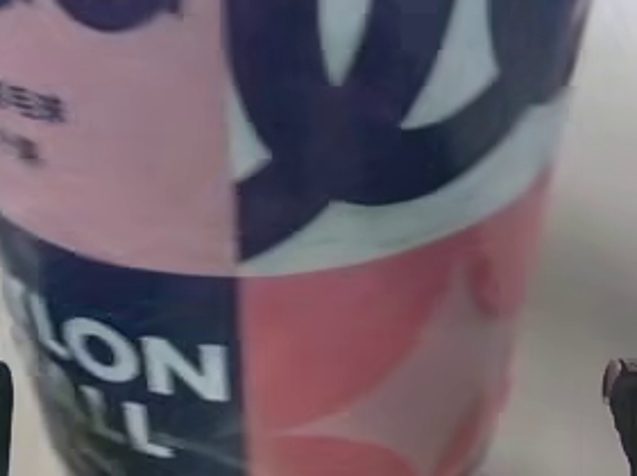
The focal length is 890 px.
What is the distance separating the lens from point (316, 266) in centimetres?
7.1

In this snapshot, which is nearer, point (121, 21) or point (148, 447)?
point (121, 21)

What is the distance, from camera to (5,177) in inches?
2.82

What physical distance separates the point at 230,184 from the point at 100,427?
3.3 centimetres

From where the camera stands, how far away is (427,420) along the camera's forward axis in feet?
0.292

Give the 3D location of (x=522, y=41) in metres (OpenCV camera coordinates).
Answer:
(0.015, -0.015, 0.069)

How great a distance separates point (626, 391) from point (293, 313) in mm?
46

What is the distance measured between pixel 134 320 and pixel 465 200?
2.9cm

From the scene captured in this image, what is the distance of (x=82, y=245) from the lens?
0.234 ft

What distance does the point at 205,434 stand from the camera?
8.2 centimetres

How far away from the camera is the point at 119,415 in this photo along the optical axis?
8.3 centimetres

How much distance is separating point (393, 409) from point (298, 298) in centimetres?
1.9

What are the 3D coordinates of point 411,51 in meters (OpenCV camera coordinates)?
(0.006, -0.013, 0.064)

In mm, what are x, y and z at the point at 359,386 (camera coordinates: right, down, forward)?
(4, 14, 81)

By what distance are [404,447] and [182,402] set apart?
24 millimetres

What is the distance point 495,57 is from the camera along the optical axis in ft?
0.224

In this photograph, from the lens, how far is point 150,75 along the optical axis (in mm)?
62

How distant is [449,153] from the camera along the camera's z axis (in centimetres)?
7.0
